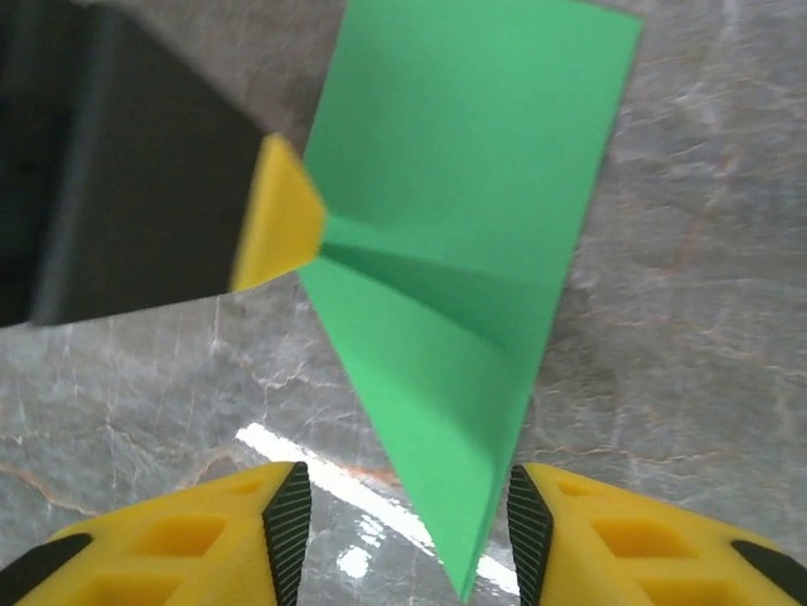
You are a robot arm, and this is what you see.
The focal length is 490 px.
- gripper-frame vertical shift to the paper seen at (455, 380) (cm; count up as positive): -2.3
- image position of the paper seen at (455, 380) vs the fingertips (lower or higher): higher
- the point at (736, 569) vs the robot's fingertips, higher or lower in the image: lower
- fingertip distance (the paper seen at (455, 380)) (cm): 7.1
